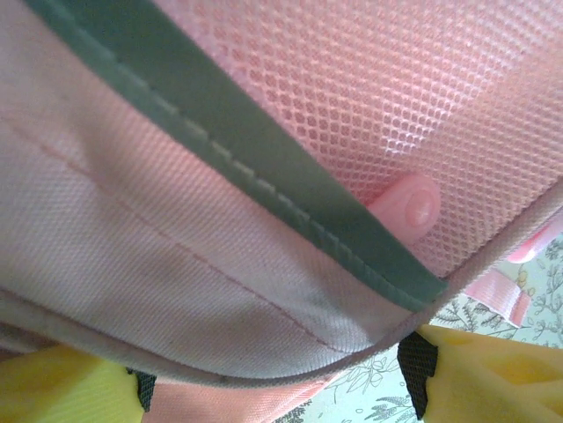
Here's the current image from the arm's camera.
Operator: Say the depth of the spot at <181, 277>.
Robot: The spot at <181, 277> sits about 6 cm away.
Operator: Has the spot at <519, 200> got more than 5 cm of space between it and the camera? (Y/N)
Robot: Y.
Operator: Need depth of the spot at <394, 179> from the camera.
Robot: 7 cm, roughly.
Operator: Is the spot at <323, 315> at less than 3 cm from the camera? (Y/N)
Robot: N.
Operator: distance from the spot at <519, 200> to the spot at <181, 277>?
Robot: About 7 cm.
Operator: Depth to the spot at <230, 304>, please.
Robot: That's 7 cm.
